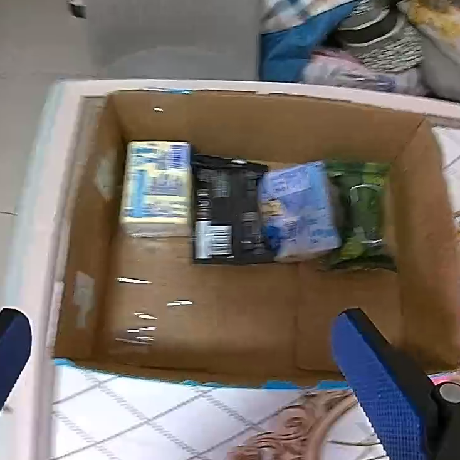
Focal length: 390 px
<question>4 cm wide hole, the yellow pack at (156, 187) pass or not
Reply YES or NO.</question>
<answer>NO</answer>
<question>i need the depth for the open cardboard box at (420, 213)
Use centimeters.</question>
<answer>33.1 cm</answer>
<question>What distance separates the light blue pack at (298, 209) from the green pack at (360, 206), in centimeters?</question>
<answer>6.3 cm</answer>
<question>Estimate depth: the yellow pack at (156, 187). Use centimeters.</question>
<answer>36.6 cm</answer>
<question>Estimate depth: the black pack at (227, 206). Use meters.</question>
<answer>0.385 m</answer>
